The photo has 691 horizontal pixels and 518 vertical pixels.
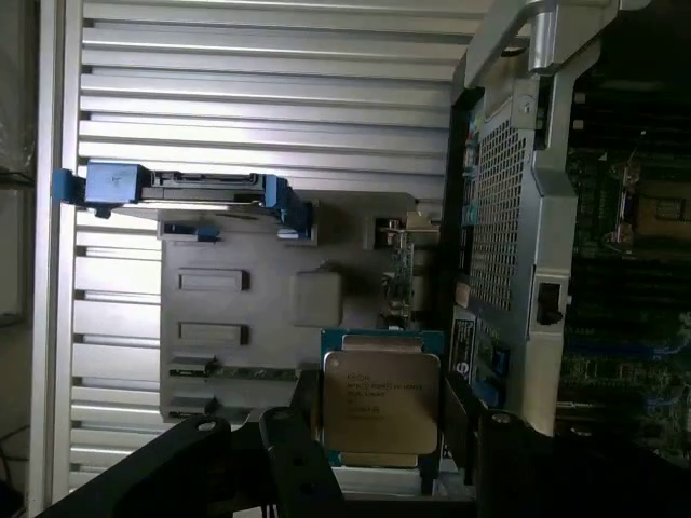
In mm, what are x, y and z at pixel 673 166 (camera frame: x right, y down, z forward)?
(266, -79, 340)

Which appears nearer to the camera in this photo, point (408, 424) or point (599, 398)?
point (408, 424)

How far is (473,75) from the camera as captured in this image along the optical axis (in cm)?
28.5

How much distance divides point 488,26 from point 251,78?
203 mm

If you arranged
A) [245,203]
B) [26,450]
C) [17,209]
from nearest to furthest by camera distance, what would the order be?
1. [245,203]
2. [17,209]
3. [26,450]

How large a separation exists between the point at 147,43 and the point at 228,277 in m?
0.218

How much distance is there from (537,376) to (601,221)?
20.7 centimetres

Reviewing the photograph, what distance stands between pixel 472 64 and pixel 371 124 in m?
0.099

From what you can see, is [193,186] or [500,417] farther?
[193,186]

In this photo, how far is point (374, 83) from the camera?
1.184ft

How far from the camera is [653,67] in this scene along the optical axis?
303 mm

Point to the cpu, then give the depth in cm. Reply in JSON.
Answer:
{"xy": [379, 401], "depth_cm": 14.0}

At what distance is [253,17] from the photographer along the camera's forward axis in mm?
364

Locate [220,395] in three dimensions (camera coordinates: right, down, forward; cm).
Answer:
(-10.8, 11.4, 36.9)

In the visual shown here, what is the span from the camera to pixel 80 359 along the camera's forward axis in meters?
0.380

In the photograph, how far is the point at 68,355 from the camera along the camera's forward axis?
380mm

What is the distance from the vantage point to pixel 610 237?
13.51 inches

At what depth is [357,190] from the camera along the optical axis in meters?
0.365
